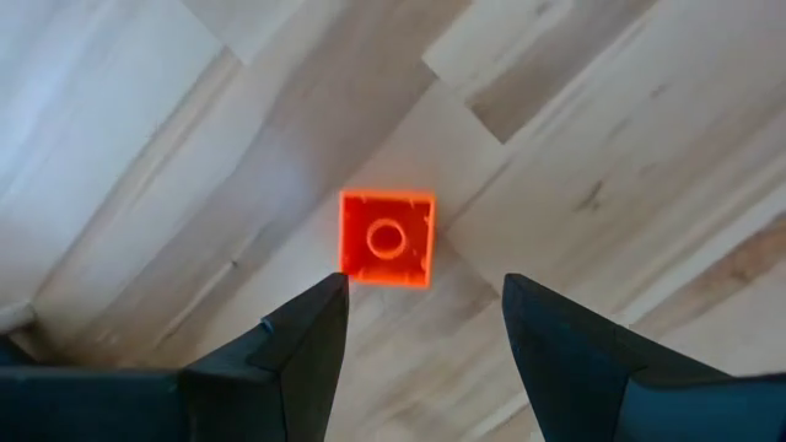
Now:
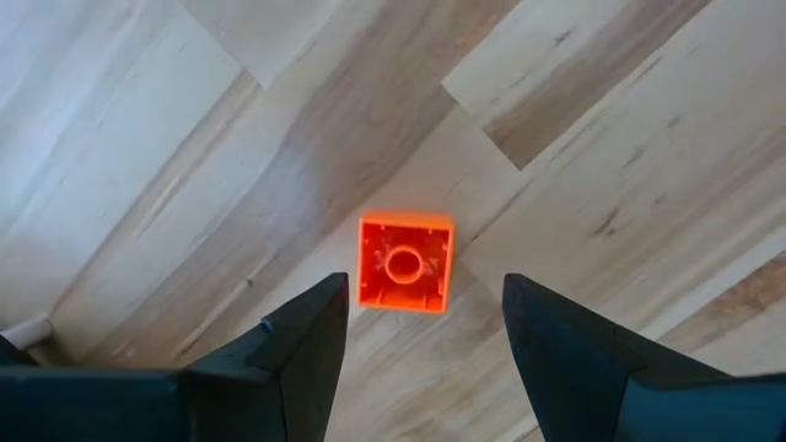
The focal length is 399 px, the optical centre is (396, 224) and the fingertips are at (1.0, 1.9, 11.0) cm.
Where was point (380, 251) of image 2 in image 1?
[362, 225]
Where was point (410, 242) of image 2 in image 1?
[392, 215]
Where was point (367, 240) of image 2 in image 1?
[349, 214]
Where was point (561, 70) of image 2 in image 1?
[542, 43]
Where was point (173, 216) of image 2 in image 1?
[156, 198]
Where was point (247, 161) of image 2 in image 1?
[229, 139]
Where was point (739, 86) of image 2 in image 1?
[723, 55]
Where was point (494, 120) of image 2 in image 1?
[475, 94]
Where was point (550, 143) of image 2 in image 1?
[533, 116]
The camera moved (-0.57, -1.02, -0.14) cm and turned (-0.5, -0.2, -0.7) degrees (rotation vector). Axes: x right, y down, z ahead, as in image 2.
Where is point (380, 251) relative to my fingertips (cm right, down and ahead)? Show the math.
Match in image 1: (362, 225)
Lens distortion: small
With the camera's turn undone = (362, 225) rotated by (0.5, 0.2, 0.7) degrees = (363, 221)
Disparity in y = 221 - 251 = -30 px
Pixels from centre = 221 - 224 = -3 px
Depth = (focal length * move down - pixels from centre * move ahead) / disparity = (399 * (-1.02) - (-3) * (-0.14)) / (-30) = (-406.98 - 0.42) / (-30) = -407.4 / (-30) = 13.6 cm
Right of the camera = (x - centre x) * depth / focal length = (380 - 396) * 13.6 / 399 = -0.5 cm
Down from the camera = (y - centre y) * depth / focal length = (251 - 224) * 13.6 / 399 = 0.9 cm
Offset = (right, down, depth) - fingertips = (-0.5, 0.9, 13.6) - (1.0, 1.9, 11.0) = (-1.5, -1.0, 2.6) cm
Would the fingertips close on that exact spot? no
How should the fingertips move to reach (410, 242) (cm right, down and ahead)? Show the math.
Match in image 1: (392, 215)
Lens distortion: small
With the camera's turn undone = (392, 215) rotated by (0.5, 0.2, 0.7) degrees = (394, 211)
Disparity in y = 211 - 242 = -31 px
Pixels from centre = 211 - 224 = -13 px
Depth = (focal length * move down - pixels from centre * move ahead) / disparity = (399 * (-1.02) - (-13) * (-0.14)) / (-31) = (-406.98 - 1.82) / (-31) = -408.8 / (-31) = 13.2 cm
Right of the camera = (x - centre x) * depth / focal length = (410 - 396) * 13.2 / 399 = 0.5 cm
Down from the camera = (y - centre y) * depth / focal length = (242 - 224) * 13.2 / 399 = 0.6 cm
Offset = (right, down, depth) - fingertips = (0.5, 0.6, 13.2) - (1.0, 1.9, 11.0) = (-0.5, -1.3, 2.2) cm
Would the fingertips close on that exact spot? no
